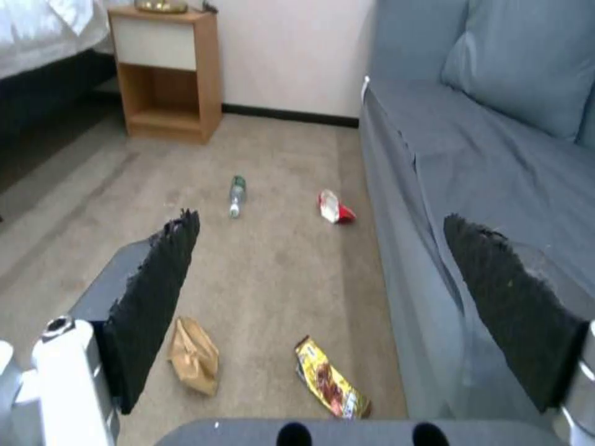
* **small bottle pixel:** x=236, y=193
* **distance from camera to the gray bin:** No gray bin in view.
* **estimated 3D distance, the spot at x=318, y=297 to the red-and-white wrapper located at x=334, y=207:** 35 cm.
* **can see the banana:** No.
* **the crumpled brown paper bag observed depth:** 67 cm.
